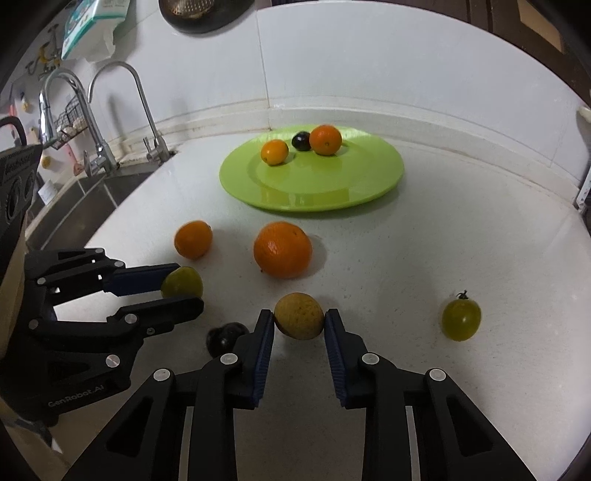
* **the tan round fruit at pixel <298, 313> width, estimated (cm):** 2.5
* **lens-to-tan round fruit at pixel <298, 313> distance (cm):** 10.9
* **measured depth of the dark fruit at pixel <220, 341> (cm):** 11.4
